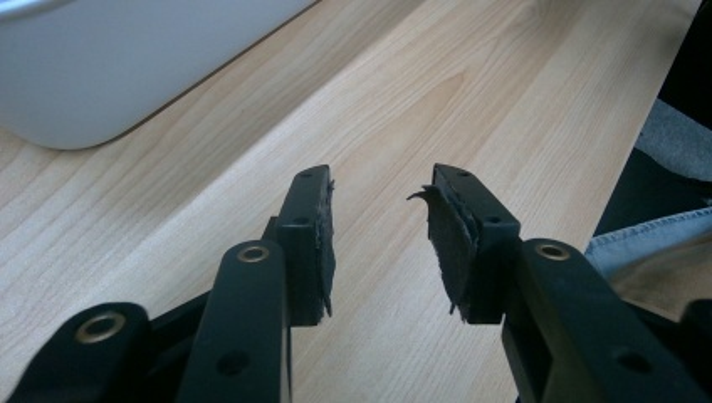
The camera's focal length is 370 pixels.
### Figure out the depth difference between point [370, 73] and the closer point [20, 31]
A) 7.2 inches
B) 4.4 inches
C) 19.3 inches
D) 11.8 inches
B) 4.4 inches

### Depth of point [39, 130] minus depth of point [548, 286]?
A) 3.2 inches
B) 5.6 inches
A) 3.2 inches

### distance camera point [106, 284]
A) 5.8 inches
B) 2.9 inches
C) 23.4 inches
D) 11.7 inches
A) 5.8 inches

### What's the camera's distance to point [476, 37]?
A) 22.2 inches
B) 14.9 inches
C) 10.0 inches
C) 10.0 inches

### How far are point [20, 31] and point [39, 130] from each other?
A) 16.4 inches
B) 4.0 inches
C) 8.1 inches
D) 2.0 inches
D) 2.0 inches

